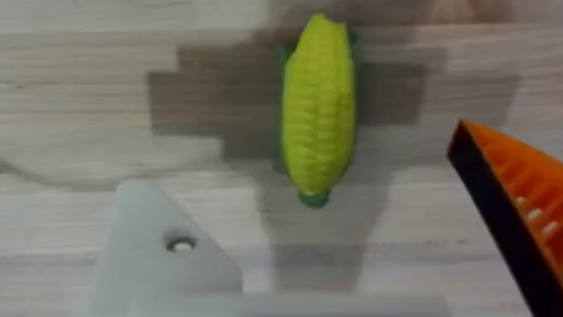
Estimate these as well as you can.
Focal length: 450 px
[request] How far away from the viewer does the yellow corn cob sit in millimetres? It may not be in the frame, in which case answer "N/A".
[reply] Approximately 198 millimeters.
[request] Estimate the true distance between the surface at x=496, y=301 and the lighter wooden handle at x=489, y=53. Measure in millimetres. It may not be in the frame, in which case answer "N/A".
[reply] N/A
